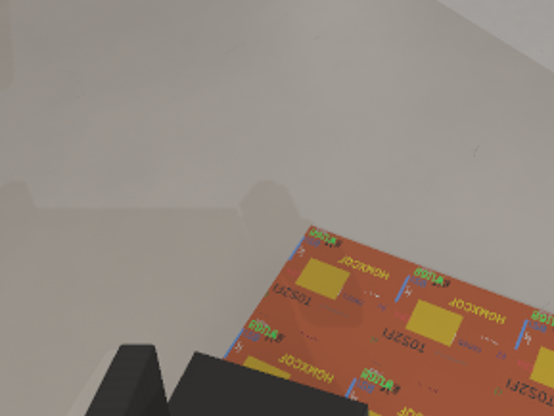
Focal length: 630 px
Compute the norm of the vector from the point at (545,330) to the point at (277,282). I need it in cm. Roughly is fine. Best guess: 11 cm.
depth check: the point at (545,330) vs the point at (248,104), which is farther The point at (248,104), it's more distant.
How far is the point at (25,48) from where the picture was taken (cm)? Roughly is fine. It's 43 cm away.
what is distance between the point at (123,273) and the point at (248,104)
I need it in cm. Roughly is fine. 12 cm
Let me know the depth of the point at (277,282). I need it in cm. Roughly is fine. Depth: 27 cm.
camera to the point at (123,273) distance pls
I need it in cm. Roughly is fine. Close to 31 cm.
